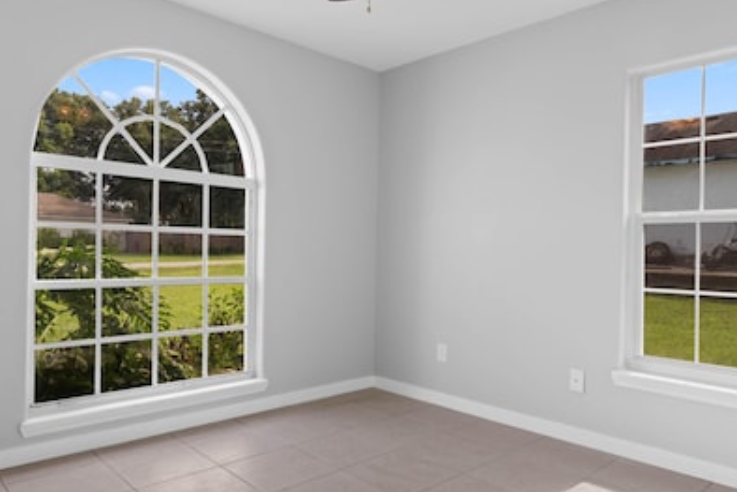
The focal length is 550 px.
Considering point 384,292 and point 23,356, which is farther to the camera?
point 384,292

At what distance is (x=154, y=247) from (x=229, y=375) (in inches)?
39.7

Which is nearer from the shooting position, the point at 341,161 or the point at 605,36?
the point at 605,36

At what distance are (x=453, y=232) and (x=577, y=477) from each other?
1805 mm

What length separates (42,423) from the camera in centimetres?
281

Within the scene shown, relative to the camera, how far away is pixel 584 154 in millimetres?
3309

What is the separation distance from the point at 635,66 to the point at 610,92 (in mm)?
177

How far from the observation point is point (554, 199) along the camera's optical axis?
136 inches

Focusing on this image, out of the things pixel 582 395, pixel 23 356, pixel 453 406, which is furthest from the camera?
pixel 453 406

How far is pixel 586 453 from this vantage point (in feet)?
10.3

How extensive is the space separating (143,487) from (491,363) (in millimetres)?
2256

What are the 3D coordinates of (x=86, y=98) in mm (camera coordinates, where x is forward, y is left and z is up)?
(3159, 1618, 847)

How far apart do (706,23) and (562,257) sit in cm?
142

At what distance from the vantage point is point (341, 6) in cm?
335

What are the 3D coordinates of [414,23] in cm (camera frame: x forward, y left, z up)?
(356, -29, 142)

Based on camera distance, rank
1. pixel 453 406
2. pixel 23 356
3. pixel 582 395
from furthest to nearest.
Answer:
pixel 453 406, pixel 582 395, pixel 23 356

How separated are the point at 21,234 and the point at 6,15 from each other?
108 centimetres

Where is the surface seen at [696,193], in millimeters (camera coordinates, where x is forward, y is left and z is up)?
(3000, -1752, 278)

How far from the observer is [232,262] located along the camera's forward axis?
3835mm

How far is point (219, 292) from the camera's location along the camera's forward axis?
12.5 feet

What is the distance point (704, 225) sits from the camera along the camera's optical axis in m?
2.99

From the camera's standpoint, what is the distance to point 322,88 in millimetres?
4167

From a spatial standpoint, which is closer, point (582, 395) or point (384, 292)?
point (582, 395)
